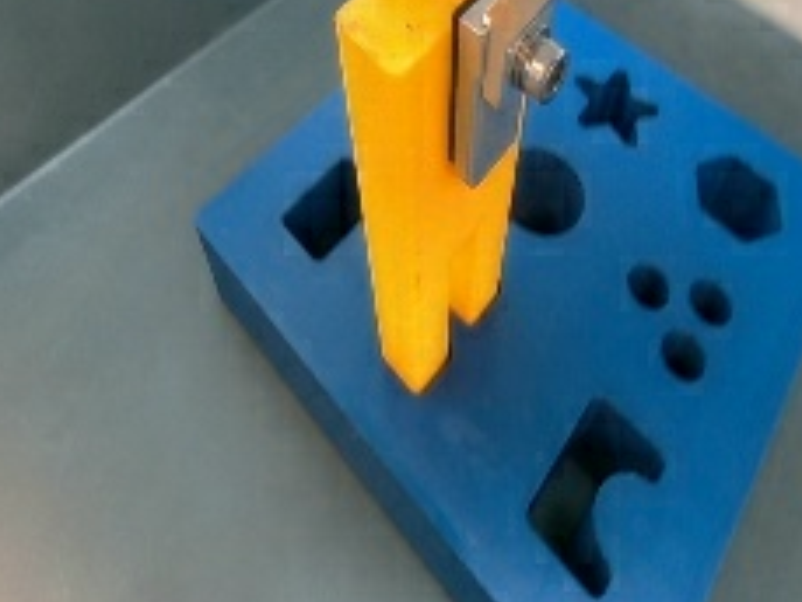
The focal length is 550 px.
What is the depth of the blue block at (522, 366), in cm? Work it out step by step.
Real span ~ 24.2 cm
Edges: (370, 484), (794, 157)
Apparent span = sqrt((794 - 370)**2 + (484 - 157)**2) = 535 px
Distance = focal length * real span / apparent span = 550 * 24.2 / 535 = 24.9 cm
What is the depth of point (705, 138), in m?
0.281
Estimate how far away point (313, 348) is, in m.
0.221
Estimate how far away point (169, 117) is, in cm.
35.2
